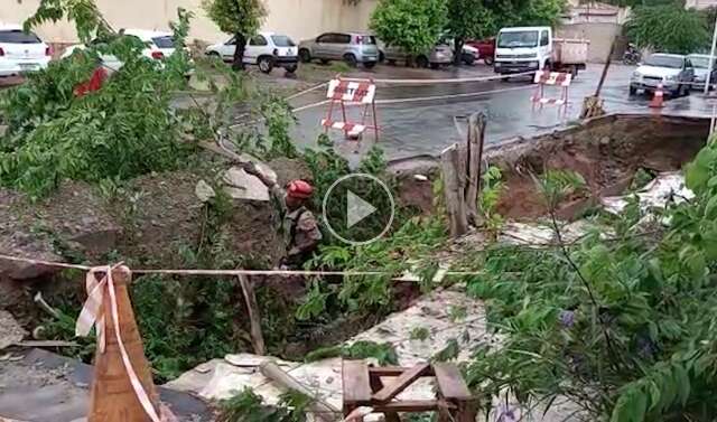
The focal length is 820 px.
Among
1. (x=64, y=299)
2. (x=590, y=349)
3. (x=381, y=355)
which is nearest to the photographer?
(x=590, y=349)

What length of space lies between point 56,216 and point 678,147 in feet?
44.4

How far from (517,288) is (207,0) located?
25.3 meters

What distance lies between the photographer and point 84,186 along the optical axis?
732 centimetres

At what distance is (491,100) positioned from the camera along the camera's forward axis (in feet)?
80.1

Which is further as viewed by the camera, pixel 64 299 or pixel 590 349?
pixel 64 299

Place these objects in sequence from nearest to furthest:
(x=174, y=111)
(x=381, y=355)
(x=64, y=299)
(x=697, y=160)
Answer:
(x=697, y=160), (x=381, y=355), (x=64, y=299), (x=174, y=111)

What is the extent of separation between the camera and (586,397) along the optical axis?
299cm

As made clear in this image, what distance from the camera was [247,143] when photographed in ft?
29.3

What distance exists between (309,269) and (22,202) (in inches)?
100.0

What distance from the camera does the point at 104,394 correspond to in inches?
121

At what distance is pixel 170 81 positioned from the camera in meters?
7.80

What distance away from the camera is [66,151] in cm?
683

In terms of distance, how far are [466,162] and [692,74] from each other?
26.4 meters

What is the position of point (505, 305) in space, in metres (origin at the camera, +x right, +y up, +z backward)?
(0.64, -0.41, -3.54)

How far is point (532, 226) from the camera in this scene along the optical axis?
7.95 metres

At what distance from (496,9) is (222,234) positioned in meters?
32.6

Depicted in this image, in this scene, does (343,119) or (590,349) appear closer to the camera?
(590,349)

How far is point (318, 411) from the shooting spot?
3918 mm

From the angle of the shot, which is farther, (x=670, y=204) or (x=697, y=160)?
(x=670, y=204)

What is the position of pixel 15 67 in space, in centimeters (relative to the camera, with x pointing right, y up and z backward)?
(-835, 349, -1983)

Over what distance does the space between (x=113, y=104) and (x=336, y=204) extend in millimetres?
2842

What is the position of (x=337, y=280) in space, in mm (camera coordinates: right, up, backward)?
(-195, -653, -7660)
